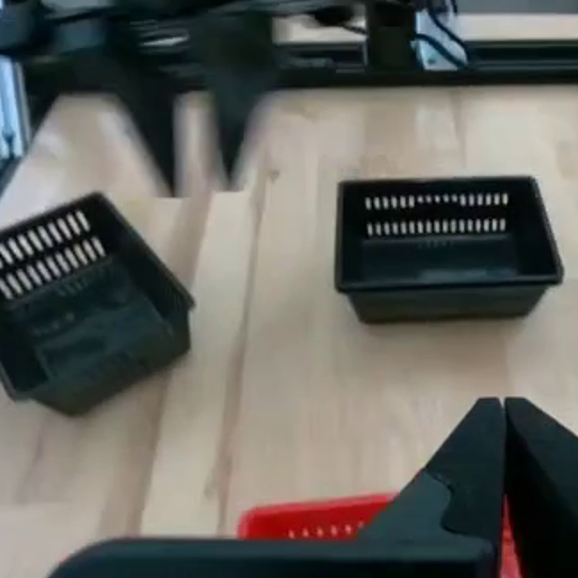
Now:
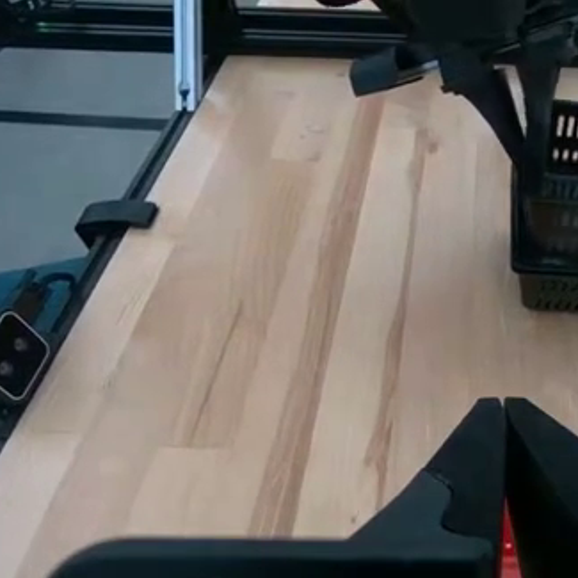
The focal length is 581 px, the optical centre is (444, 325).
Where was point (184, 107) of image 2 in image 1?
[10, 154]
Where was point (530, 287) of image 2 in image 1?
[363, 304]
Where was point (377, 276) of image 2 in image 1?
[218, 308]
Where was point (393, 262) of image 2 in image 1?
[234, 292]
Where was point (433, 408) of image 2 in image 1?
[273, 431]
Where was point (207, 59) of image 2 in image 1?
[35, 101]
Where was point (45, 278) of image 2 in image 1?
out of view
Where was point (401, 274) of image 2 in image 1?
[241, 304]
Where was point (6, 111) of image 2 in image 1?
out of view
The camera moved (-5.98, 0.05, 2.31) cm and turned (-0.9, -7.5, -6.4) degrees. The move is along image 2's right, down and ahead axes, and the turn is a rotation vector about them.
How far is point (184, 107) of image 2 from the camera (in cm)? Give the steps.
Same point in image 1: (10, 154)
Lens distortion: too large to triangulate
Depth ≈ 55.8 cm
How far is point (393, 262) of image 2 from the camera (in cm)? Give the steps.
Same point in image 1: (234, 292)
Lens distortion: small
Corrected for the turn = (234, 292) rotated by (0.9, 7.5, 6.4) degrees = (321, 266)
Disparity in x = 321 - 393 = -72 px
Pixels from centre = 321 - 444 = -123 px
Depth = (focal length · move right - pixels from centre · move ahead) / disparity = (581 · (-5.98) - (-123) · 2.31) / (-72) = (-3474.38 - (-284.13)) / (-72) = -3190.25 / (-72) = 44.3 cm
